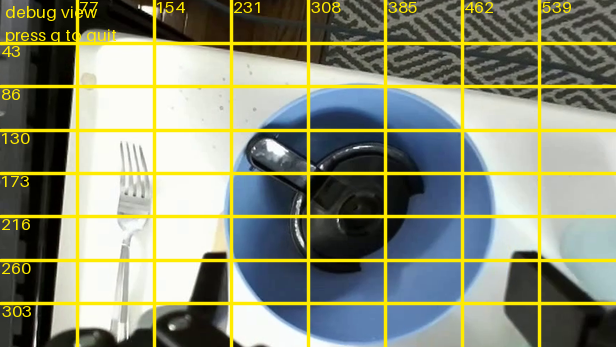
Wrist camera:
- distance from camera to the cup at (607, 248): 33.0 cm
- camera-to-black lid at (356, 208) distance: 37.1 cm
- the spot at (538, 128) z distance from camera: 38.6 cm
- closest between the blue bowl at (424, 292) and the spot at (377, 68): the blue bowl at (424, 292)
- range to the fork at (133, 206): 40.7 cm
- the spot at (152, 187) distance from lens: 40.8 cm
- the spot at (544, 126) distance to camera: 38.6 cm
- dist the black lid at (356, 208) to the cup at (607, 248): 15.6 cm
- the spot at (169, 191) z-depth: 40.8 cm
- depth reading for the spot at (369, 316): 36.3 cm
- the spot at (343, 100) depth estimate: 34.7 cm
